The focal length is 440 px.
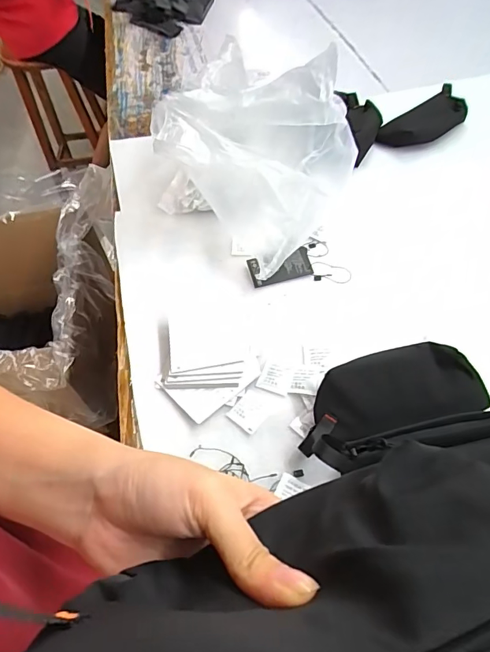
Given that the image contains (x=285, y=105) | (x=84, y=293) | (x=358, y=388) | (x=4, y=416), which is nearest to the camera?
(x=4, y=416)

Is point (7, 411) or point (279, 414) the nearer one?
point (7, 411)

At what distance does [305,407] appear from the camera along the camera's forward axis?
0.511 metres

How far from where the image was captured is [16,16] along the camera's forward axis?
4.850 feet

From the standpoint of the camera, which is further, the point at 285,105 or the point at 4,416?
the point at 285,105

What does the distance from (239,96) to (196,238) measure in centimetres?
22.2

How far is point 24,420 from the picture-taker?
0.243m

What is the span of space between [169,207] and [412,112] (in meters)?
0.563

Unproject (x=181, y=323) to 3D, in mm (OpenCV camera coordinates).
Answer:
(-86, -3, 594)

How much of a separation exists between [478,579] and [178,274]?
1.933 feet

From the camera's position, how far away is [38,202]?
1039 millimetres

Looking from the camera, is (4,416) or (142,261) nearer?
(4,416)

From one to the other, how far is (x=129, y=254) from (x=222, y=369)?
300mm

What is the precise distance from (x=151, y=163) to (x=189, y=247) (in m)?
0.254

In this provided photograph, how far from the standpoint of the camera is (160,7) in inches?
52.90

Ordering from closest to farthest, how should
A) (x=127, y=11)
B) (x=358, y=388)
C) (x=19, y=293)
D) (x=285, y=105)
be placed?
(x=358, y=388) → (x=285, y=105) → (x=19, y=293) → (x=127, y=11)

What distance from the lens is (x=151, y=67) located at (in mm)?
1162

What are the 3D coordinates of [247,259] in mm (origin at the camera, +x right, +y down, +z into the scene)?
(4, -101, 662)

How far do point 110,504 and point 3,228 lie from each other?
1.031 m

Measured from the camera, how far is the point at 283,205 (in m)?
0.595

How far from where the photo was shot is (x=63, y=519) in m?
0.211

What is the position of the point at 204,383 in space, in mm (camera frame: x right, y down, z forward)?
(-49, 69, 525)

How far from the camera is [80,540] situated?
0.674ft
